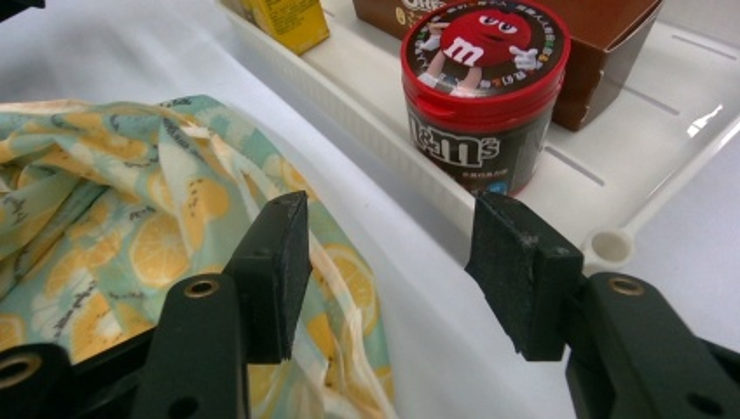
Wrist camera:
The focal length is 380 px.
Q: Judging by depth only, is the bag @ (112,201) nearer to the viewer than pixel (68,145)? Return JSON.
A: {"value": false}
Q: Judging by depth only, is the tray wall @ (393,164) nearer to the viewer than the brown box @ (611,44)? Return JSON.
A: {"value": false}
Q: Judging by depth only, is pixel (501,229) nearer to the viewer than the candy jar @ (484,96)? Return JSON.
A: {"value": true}
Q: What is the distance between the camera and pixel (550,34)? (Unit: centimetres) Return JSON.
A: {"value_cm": 14.3}
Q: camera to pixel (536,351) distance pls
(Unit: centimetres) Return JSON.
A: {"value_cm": 7.9}
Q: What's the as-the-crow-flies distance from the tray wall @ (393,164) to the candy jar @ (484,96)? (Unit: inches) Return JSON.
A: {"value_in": 3.1}
